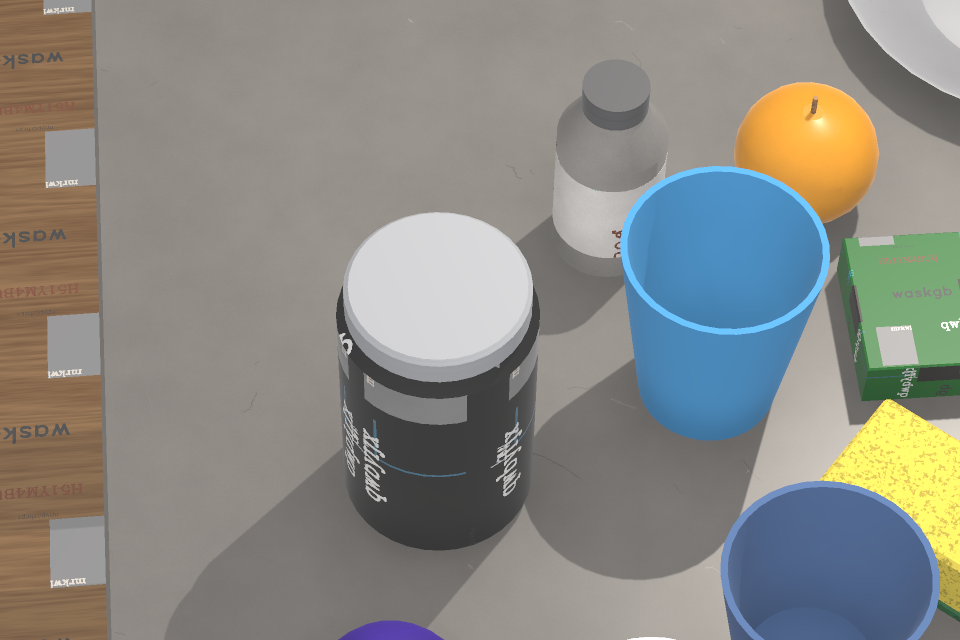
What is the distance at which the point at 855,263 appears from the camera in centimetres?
129.0

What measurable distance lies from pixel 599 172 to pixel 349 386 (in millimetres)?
172

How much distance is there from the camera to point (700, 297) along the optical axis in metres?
1.281

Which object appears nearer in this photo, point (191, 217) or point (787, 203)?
point (787, 203)

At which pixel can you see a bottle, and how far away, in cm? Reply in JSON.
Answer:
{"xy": [605, 164], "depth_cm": 125.2}

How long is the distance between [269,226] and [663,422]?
0.213 m

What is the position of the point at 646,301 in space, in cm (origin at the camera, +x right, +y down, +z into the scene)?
(7.0, -0.8, 118.3)

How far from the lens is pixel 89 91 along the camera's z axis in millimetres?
2156

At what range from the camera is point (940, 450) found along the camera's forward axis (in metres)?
1.217

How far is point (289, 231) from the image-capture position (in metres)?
1.330

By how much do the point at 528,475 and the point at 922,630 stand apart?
196 mm

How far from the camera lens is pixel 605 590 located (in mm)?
1221

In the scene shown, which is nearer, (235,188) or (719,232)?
(719,232)

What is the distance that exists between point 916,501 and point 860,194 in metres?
0.171

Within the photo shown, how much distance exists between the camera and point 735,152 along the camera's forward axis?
131.8 cm

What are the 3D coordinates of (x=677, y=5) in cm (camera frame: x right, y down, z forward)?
(9.9, -15.7, 141.3)

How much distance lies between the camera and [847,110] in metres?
1.300

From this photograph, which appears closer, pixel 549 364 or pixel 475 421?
pixel 475 421
